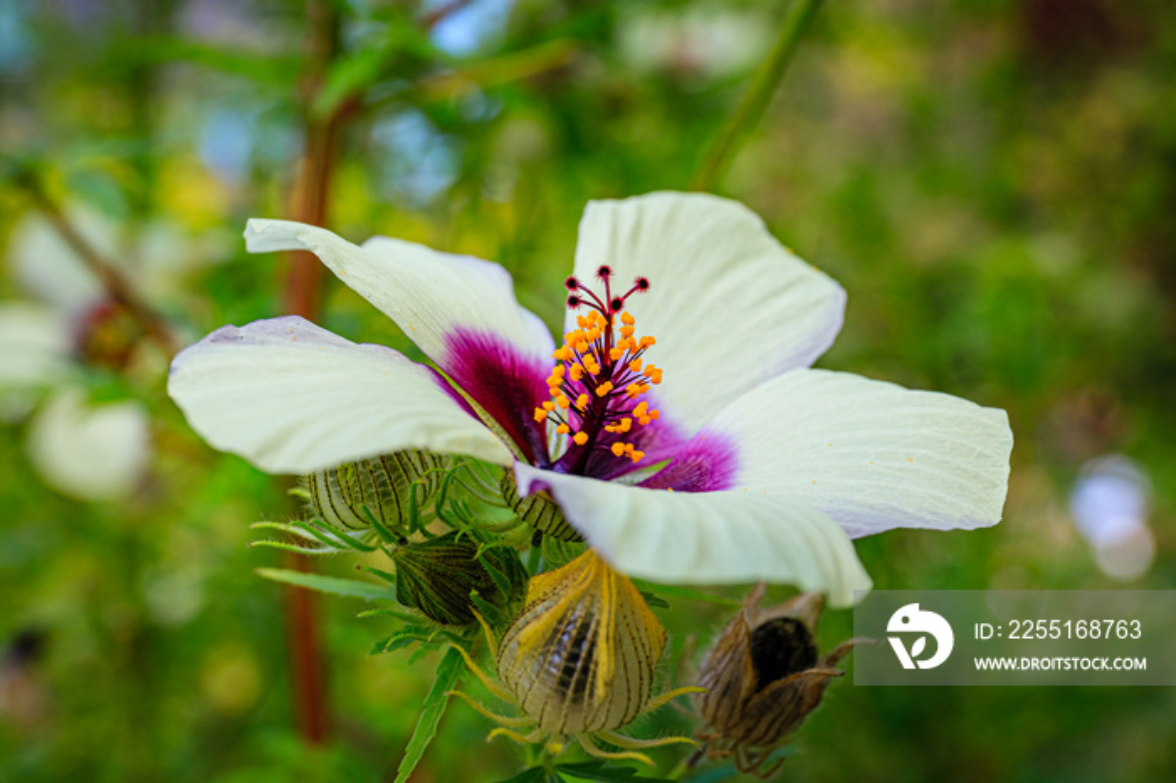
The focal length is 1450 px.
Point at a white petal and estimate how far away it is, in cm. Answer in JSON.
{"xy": [706, 533], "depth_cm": 9.6}
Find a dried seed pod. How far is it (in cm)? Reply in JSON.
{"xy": [765, 679], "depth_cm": 12.4}
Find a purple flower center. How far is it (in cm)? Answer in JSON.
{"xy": [600, 378], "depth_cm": 12.7}
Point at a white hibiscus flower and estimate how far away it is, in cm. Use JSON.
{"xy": [607, 409], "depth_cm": 12.9}
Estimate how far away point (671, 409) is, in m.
0.136
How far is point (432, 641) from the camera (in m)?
0.112
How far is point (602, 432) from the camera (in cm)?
13.2
